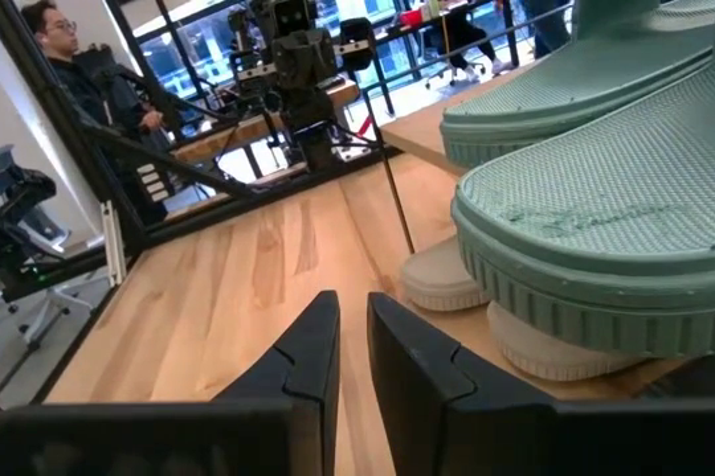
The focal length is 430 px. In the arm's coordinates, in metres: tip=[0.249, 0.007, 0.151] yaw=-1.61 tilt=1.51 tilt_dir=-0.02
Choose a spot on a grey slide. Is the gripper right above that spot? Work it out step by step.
Grey slide: at (642, 41)
Where the gripper would land: below the picture
Offset right in the picture ≈ 0.169 m
Offset up in the picture ≈ 0.153 m
Picture right, in the arm's axes = (cos(yaw), sin(yaw)) = (cos(-1.61), sin(-1.61)) = (-0.039, -0.999)
Picture up, in the arm's axes = (-sin(yaw), cos(yaw)) = (0.999, -0.039)
Move = offset right * picture right + offset up * picture up = 0.169 * (-0.039, -0.999) + 0.153 * (0.999, -0.039) = (0.146, -0.175) m
Goal = tip + move = (0.249, 0.007) + (0.146, -0.175) = (0.395, -0.168) m
Distance to move = sqrt(0.146^2 + (-0.175)^2) = 0.228 m
Lined up (within 0.02 m)? 0.228 >= 0.02, so no
